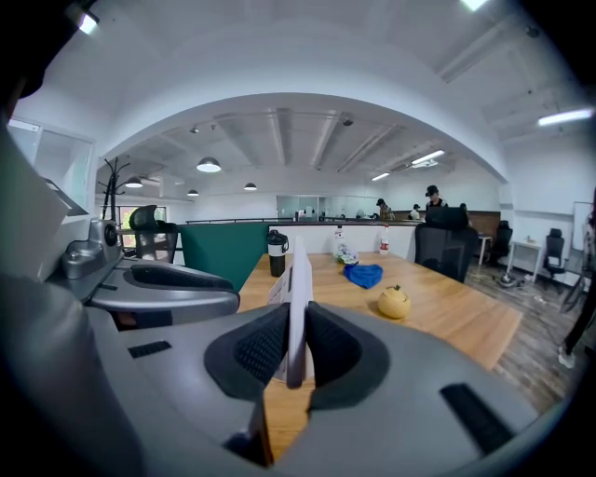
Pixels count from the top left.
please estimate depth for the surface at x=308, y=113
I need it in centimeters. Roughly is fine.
about 232 centimeters

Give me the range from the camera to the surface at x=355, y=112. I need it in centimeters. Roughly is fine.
about 108 centimeters

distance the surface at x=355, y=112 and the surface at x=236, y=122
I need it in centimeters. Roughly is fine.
about 322 centimeters

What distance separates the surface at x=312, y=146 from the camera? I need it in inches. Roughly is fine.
about 170 inches

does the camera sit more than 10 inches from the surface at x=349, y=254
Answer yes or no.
yes

